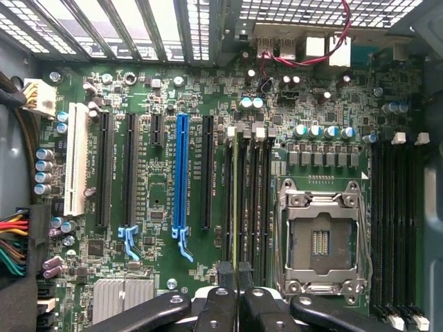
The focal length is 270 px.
[request] Depth to the silver chip socket located at (319, 238), please. (Unit: centimeters)
[reply] approx. 22.6 cm
[request] Let me know whether the green board located at (158, 76) is farther from the camera than 40 cm. (Y/N)
[reply] N
[request] Distance of the surface at (417, 62) from the lens (centimeters)?
[reply] approx. 23.9 cm
[request] Which is the closer of the two, the surface at (322, 220) or the surface at (371, 17)?
[reply] the surface at (371, 17)
[request] Are the camera and the surface at (136, 303) separated by more than 40 cm? (Y/N)
[reply] N
[request] Give the depth of the surface at (303, 221) relative to the camera. (Unit: centimeters)
[reply] approx. 22.4 cm
